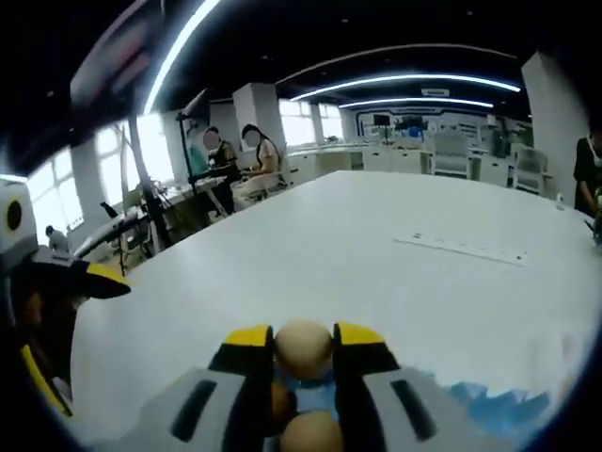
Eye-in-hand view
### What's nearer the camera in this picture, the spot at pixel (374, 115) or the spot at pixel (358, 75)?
The spot at pixel (358, 75).

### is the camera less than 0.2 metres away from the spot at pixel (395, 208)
Nope.

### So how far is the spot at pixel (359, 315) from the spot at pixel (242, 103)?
4.59 metres.

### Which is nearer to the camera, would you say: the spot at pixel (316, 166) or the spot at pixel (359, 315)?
The spot at pixel (359, 315).

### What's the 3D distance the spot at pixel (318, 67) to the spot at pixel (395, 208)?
4.32 metres.

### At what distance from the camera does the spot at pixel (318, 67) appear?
3.05 metres.

